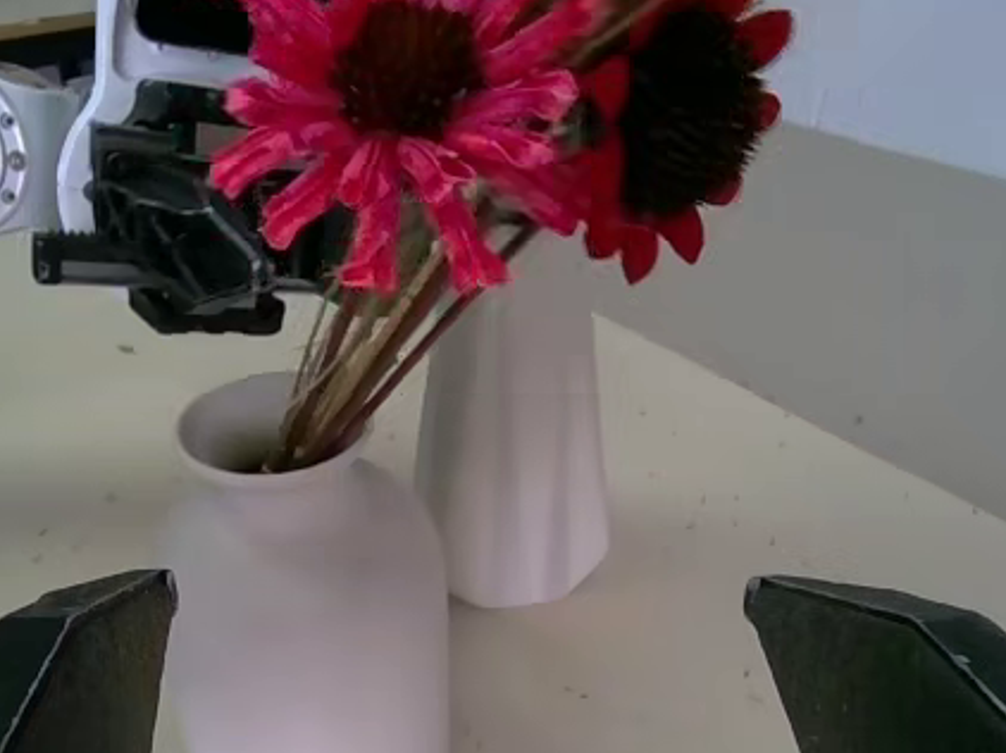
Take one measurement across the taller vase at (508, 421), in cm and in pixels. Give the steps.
Physical size ≈ 6.4 cm
Edges: (421, 427), (600, 415)
Apparent size = √((600 − 421)² + (427 − 415)²) = 179 px
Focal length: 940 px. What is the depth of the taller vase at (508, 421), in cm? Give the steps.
Distance = focal length × physical size ÷ apparent size = 940 × 6.4 ÷ 179 = 33.6 cm
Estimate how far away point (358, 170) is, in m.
0.12
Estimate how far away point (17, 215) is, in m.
0.30
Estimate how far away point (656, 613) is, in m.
0.37
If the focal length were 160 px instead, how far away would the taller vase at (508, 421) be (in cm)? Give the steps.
Distance = focal length × physical size ÷ apparent size = 160 × 6.4 ÷ 179 = 5.7 cm
